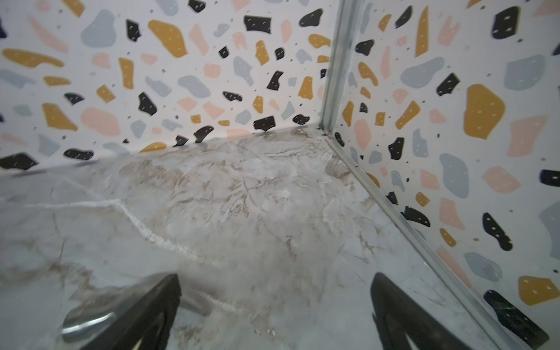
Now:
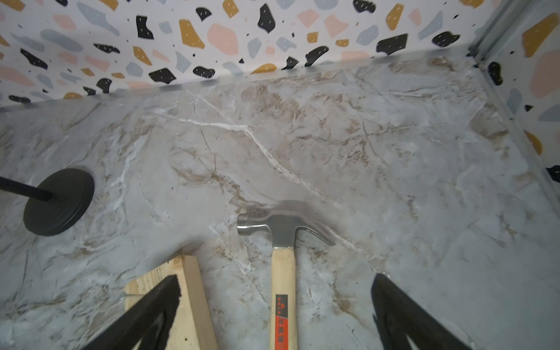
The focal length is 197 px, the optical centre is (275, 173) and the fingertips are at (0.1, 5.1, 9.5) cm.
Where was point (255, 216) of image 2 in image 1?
[99, 305]
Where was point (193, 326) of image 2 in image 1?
out of view
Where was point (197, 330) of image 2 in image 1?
out of view
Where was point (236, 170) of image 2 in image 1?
[93, 252]
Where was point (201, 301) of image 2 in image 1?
out of view
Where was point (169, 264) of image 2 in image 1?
out of view
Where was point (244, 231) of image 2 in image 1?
[76, 335]
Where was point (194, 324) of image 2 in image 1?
out of view
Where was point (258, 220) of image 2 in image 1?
[100, 311]
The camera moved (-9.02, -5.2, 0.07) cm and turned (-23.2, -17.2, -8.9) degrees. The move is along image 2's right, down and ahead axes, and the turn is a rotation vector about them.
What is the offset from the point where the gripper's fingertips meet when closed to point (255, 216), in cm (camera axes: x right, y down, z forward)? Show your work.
Same point in image 1: (99, 305)
Lens distortion: small
Corrected for the turn = (99, 305) rotated by (23.2, 17.2, 8.9) degrees = (191, 181)
Shift in x = 191 - 255 = -64 px
Pixels from centre = 191 - 275 = -84 px
Depth = (focal length · move right - pixels from centre · move ahead) / shift = (197 · (-9.02) - (-84) · 0.07) / (-64) = (-1776.94 - (-5.88)) / (-64) = -1771.06 / (-64) = 27.7 cm
Right of the camera ≈ -2.8 cm
Down from the camera ≈ 5.6 cm
From the fingertips = (right, down, depth) - fingertips = (-2.8, 5.6, 27.7) - (0.1, 5.1, 9.5) = (-2.9, 0.5, 18.2) cm
Between the fingers? no
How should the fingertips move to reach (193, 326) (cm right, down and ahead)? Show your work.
Same point in image 1: out of view, so can't triangulate
Depth ≈ 21.4 cm
Right of the camera ≈ -9.0 cm
Down from the camera ≈ 15.5 cm
From the fingertips = (right, down, depth) - fingertips = (-9.0, 15.5, 21.4) - (0.1, 5.1, 9.5) = (-9.1, 10.4, 11.9) cm
Between the fingers? no
